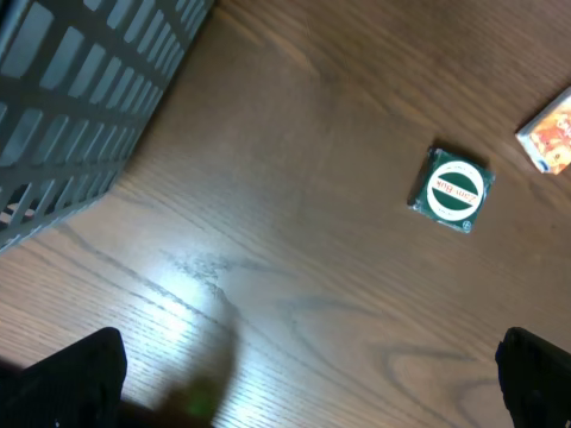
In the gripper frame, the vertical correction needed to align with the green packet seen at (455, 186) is 6.3 centimeters down.
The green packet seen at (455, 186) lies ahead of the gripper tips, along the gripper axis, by 26.7 centimeters.
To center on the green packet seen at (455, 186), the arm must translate right.
